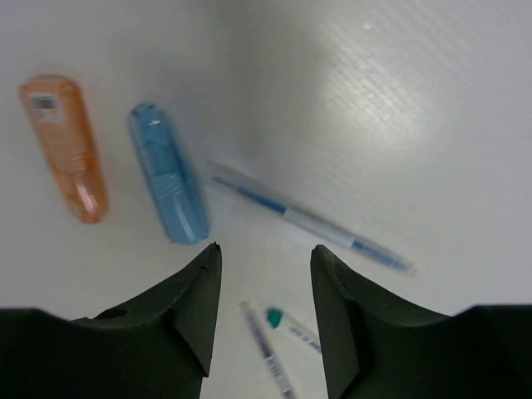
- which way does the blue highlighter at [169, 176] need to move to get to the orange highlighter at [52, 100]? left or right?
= left
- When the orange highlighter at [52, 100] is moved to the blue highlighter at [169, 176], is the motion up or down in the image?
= down
